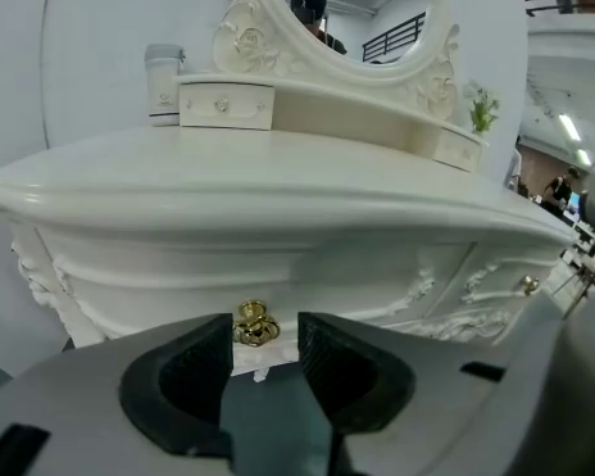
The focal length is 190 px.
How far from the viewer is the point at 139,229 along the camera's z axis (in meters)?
0.06

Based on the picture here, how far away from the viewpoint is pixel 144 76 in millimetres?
282

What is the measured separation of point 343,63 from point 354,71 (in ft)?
0.11

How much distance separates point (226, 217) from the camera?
6.5 cm

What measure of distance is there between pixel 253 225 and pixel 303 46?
1.524ft

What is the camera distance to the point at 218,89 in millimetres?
244

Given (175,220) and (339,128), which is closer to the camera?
(175,220)

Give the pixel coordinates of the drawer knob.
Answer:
[254,326]

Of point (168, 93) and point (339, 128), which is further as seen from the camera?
point (339, 128)

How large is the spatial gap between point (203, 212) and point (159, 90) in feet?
1.39

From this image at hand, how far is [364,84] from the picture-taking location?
0.37m

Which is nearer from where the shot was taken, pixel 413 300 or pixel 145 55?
pixel 413 300

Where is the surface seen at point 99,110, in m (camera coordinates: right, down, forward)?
(-0.541, -0.347, 0.294)

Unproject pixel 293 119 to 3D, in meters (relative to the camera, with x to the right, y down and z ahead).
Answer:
(-0.003, -0.255, 0.374)

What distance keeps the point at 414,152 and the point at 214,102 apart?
1.590ft

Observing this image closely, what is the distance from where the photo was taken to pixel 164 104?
0.28 meters

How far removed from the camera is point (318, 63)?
33.0 centimetres

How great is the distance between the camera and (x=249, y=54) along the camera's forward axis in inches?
11.53
